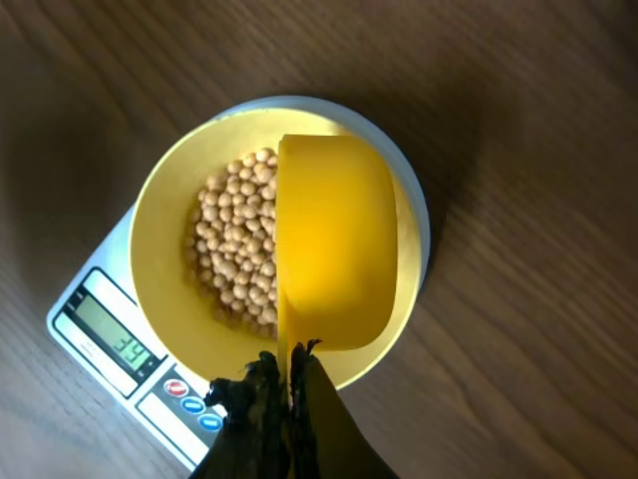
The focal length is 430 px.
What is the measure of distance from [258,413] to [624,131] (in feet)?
0.845

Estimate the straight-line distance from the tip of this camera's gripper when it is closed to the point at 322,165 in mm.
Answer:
58

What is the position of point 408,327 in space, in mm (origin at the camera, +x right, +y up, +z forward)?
(52, -52, 259)

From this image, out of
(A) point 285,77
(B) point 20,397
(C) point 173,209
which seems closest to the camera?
(C) point 173,209

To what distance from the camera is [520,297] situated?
25.6cm

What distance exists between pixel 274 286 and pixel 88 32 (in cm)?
19.2

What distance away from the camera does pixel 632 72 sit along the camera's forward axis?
241 mm

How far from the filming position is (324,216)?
0.362 ft

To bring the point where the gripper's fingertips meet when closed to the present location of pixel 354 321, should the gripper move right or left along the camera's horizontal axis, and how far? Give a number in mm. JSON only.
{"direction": "right", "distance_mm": 19}

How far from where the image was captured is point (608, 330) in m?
0.257

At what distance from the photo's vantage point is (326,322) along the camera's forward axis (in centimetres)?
10.9

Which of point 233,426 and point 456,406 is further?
point 456,406

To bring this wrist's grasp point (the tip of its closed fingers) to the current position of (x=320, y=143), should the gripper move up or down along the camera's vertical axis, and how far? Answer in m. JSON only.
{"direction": "up", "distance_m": 0.061}

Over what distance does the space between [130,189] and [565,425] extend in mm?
292

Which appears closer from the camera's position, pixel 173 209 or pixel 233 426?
pixel 233 426

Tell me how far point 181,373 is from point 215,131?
0.487ft

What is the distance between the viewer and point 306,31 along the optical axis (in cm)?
24.1

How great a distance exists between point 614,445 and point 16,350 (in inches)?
14.69

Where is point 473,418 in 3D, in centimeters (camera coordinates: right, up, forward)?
(9.1, -10.6, 26.5)

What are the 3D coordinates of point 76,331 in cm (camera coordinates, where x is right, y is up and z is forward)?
(-14.8, -5.6, 24.8)

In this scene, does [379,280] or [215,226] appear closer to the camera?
[379,280]

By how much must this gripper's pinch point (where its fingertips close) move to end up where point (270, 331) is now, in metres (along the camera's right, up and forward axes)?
(-0.014, -0.011, 0.118)

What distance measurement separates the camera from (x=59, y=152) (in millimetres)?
252

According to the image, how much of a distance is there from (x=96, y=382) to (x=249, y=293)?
0.146 m

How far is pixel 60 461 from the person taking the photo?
0.908 ft

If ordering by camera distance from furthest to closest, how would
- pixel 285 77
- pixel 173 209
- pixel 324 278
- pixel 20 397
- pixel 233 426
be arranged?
pixel 20 397 > pixel 285 77 > pixel 173 209 > pixel 324 278 > pixel 233 426

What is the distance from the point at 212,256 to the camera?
207mm
